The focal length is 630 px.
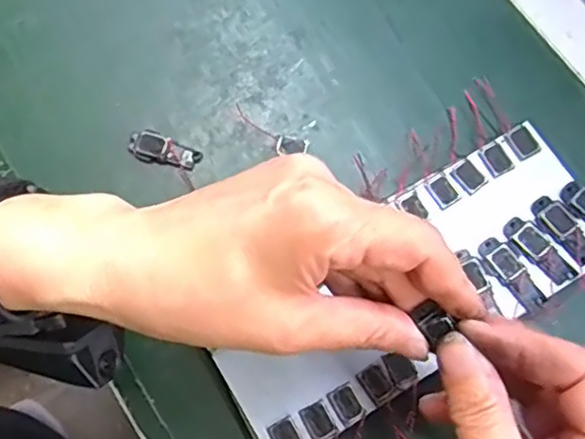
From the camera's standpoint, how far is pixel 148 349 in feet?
1.04

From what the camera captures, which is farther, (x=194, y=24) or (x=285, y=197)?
(x=194, y=24)

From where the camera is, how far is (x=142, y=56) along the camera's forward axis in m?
0.36

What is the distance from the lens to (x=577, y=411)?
0.22 metres

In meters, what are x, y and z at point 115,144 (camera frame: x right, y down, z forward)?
(-0.097, -0.041, 0.347)

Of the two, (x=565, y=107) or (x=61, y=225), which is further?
(x=565, y=107)

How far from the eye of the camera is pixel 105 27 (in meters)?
0.37

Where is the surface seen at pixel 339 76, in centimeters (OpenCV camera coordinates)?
(2.7, -8.1, 35.7)

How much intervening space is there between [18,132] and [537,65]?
0.957ft

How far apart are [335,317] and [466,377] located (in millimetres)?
52

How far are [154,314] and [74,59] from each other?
208 millimetres

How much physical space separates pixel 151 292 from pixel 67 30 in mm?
222

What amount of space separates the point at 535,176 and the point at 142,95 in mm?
217

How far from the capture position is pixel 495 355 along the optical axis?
0.23 metres

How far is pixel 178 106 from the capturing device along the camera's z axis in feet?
1.16

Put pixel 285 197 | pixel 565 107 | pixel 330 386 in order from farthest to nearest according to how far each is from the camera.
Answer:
pixel 565 107 > pixel 330 386 > pixel 285 197

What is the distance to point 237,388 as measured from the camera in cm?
30.2

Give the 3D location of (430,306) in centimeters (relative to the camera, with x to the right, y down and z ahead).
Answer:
(5.3, 3.3, 24.1)

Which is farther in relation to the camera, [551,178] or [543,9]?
[543,9]

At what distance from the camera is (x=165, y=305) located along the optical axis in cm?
21.6

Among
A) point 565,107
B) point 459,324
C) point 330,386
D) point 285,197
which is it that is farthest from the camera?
point 565,107

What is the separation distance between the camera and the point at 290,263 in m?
0.21

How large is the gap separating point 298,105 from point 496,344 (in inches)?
7.16
